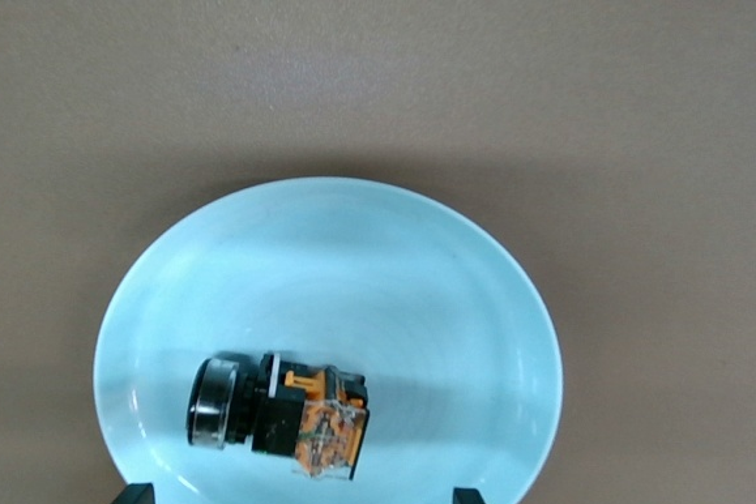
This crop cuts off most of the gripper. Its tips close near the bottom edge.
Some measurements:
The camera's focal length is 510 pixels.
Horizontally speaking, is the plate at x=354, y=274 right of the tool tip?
Yep
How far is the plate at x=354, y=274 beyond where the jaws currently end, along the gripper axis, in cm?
About 4cm
